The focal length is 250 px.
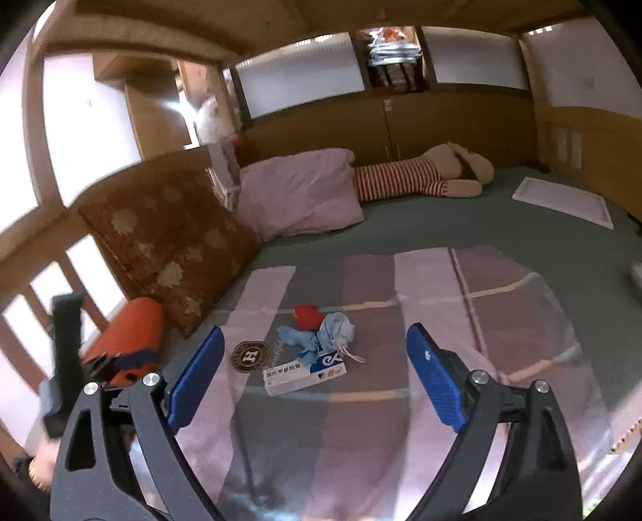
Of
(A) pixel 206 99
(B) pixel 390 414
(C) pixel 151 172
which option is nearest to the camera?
(B) pixel 390 414

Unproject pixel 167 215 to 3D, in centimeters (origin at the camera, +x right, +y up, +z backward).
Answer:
(-42.2, 12.9, -59.8)

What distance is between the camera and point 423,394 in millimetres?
299

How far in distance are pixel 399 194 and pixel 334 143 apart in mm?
513

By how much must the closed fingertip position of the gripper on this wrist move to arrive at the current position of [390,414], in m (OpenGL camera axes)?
(0.101, -0.179, -0.161)

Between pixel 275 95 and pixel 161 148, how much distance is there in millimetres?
1496

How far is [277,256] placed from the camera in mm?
799

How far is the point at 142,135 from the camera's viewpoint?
1.654 m

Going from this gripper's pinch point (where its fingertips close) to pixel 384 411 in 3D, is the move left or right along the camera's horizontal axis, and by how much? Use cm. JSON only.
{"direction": "right", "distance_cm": 9.5}

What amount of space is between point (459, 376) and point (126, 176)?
84.7 centimetres

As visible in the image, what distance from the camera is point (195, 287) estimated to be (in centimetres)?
57.3

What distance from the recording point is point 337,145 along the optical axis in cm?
126.4

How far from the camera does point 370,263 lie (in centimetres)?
63.1

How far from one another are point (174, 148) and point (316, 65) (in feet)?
6.010

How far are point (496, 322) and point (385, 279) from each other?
0.900 feet

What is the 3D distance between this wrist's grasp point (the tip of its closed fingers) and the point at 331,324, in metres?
0.304

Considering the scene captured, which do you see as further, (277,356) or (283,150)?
(283,150)

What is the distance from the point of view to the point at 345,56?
104.4 centimetres

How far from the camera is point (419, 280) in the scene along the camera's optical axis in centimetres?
52.1

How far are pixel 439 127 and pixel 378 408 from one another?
137.8 centimetres

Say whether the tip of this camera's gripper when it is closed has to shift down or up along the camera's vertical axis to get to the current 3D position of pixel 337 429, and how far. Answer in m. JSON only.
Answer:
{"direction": "down", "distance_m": 0.201}

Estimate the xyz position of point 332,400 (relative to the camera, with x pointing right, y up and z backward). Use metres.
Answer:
(0.022, -0.213, -0.336)

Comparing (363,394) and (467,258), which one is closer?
(363,394)

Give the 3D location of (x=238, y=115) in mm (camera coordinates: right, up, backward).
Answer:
(-477, 882, -1259)

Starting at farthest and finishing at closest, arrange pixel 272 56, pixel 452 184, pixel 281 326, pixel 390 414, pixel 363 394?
pixel 272 56 > pixel 452 184 > pixel 281 326 > pixel 363 394 > pixel 390 414

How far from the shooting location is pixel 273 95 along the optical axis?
1.219 m

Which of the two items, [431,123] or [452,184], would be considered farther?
[431,123]
